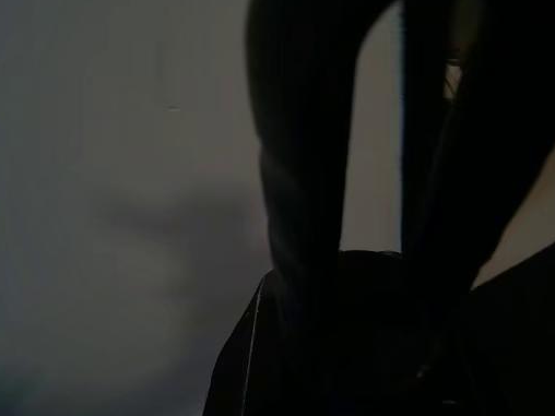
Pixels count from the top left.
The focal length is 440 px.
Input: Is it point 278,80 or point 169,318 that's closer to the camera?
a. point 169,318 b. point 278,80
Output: b
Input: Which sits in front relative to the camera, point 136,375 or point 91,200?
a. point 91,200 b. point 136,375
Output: a
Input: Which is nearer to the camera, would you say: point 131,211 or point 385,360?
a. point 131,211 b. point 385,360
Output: b
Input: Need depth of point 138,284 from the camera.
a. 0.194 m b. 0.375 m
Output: b
